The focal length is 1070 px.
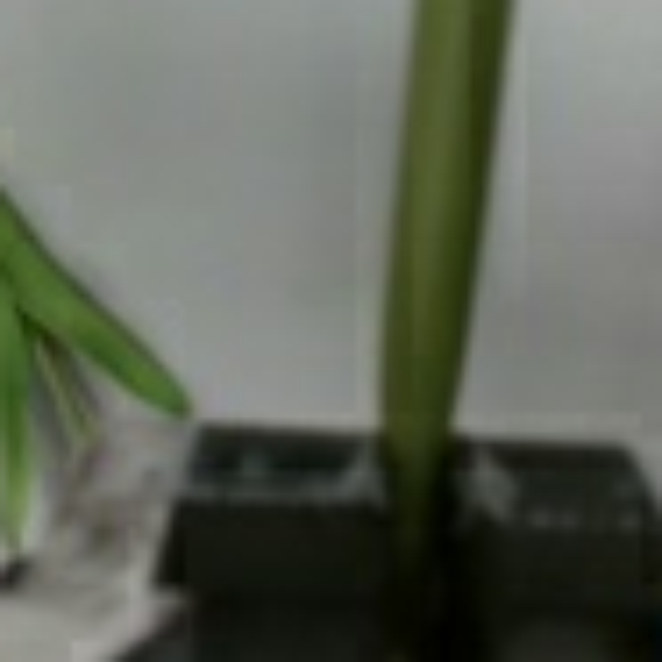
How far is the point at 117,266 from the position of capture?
0.952 ft

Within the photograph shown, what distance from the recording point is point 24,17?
27.9 centimetres

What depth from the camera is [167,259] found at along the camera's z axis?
11.39 inches

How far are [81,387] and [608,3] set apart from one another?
0.173m

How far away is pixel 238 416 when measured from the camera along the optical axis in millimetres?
302

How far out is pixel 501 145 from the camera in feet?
0.915

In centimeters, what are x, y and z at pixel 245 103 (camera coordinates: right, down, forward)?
(-2.2, -5.8, 28.0)

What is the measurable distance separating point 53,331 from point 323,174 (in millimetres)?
83

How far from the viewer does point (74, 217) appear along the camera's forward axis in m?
0.287

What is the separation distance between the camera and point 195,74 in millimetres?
279

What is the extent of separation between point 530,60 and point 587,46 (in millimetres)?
14

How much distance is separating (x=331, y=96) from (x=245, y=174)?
0.030 m

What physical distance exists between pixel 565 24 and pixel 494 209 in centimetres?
4.9

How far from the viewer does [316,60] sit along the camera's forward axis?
27.7 centimetres

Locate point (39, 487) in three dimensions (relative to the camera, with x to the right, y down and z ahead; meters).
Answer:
(-0.084, 0.045, 0.314)

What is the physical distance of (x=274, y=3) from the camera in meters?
0.276

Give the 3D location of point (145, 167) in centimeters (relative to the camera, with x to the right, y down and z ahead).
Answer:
(-4.8, -4.2, 28.3)

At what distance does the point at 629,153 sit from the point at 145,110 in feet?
0.409
